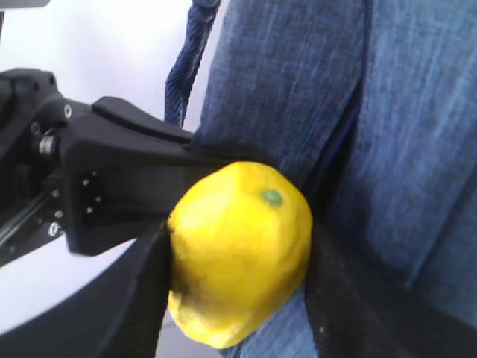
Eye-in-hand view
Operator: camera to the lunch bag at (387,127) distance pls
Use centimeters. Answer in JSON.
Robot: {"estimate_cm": 10.2}
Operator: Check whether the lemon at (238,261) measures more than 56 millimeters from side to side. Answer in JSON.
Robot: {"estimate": false}
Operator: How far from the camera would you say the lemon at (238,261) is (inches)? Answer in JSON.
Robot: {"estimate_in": 4.0}
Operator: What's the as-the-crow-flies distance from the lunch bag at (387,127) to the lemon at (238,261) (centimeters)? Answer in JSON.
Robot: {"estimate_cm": 5.5}
